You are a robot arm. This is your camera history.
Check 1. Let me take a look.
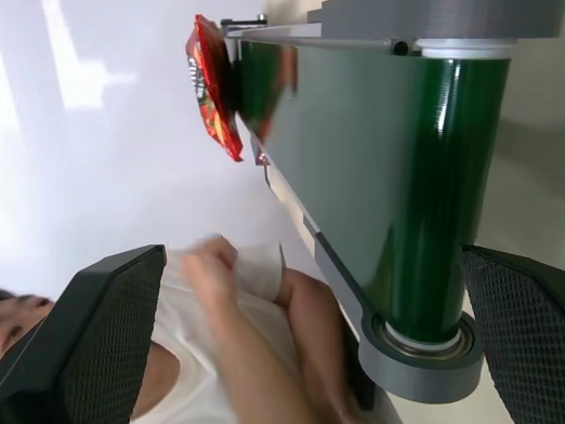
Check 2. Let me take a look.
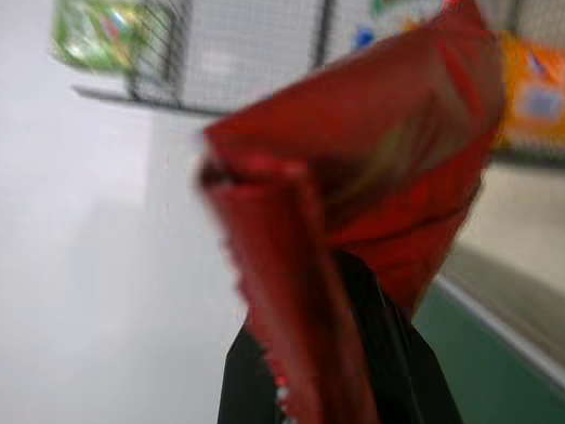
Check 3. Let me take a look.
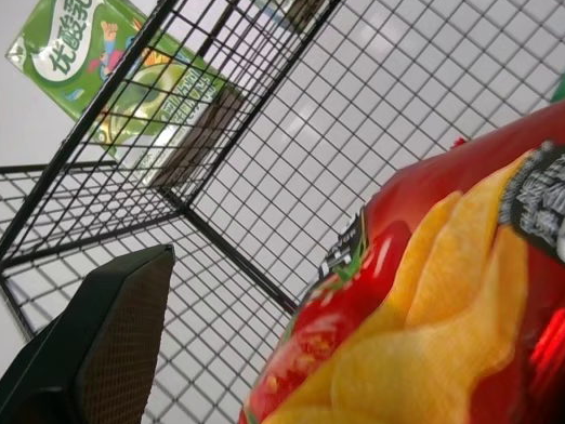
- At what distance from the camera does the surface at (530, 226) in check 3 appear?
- 2.6 inches.
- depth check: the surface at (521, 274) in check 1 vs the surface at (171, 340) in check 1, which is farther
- The surface at (171, 340) in check 1.
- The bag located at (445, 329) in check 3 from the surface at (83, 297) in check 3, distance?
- 2.4 inches.
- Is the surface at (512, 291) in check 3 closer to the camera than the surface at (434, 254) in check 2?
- Yes.
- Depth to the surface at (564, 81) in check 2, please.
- 11.8 inches.
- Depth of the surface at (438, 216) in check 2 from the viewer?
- 4.3 inches.
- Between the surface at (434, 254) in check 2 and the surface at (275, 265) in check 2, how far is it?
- 2.5 inches.
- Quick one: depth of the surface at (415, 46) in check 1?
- 3.2 inches.
